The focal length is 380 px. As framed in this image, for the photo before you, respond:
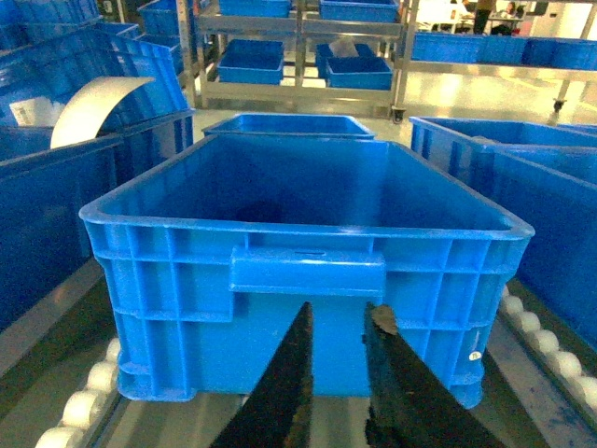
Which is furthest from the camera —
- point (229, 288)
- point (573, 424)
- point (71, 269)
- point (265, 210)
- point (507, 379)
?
point (265, 210)

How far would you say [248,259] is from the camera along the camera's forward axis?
24.3 cm

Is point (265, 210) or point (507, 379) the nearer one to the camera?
point (507, 379)

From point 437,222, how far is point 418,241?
169mm

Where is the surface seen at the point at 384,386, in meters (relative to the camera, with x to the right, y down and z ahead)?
(0.016, 0.032, 0.078)

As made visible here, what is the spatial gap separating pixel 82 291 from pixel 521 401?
44.9 cm

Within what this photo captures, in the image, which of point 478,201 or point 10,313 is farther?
point 10,313

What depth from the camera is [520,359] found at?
34.9 cm

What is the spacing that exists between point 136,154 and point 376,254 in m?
0.58

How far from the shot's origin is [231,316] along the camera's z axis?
0.27 meters

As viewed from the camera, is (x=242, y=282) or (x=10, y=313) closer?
(x=242, y=282)

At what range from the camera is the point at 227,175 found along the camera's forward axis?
639 millimetres

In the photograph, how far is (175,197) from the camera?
41.5 cm

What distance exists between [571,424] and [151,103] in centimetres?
82.0

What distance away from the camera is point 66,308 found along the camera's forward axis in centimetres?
39.4

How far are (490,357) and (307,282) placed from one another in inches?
8.58

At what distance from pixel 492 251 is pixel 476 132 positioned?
889 mm

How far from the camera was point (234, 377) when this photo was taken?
0.30m

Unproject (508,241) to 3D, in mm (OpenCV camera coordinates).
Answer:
(135, 5, 252)

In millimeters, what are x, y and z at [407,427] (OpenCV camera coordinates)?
(18, 34, 66)

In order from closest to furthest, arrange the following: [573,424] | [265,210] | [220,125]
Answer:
[573,424], [265,210], [220,125]

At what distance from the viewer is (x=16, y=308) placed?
1.314ft

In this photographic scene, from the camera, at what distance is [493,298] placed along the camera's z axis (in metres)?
0.28
